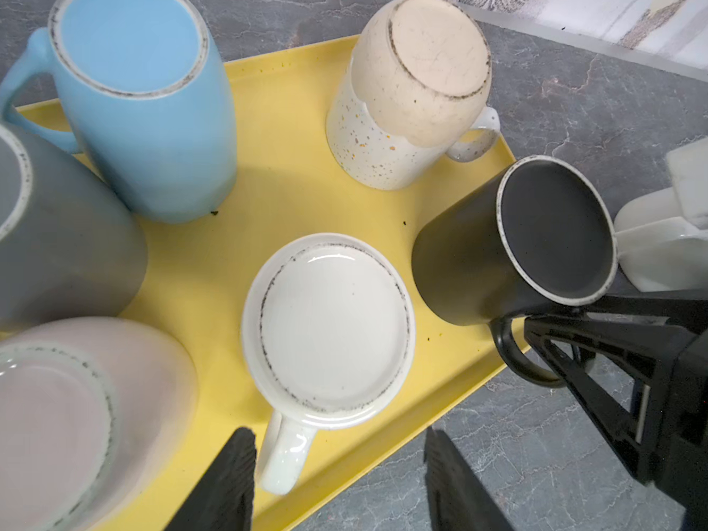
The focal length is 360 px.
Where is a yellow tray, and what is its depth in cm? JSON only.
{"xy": [295, 195], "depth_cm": 25.7}
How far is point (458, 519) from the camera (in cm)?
6.8
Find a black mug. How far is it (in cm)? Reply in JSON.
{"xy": [516, 254], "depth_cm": 17.9}
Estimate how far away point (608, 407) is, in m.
0.18
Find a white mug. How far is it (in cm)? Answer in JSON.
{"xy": [327, 323], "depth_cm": 15.8}
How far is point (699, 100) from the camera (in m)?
0.44
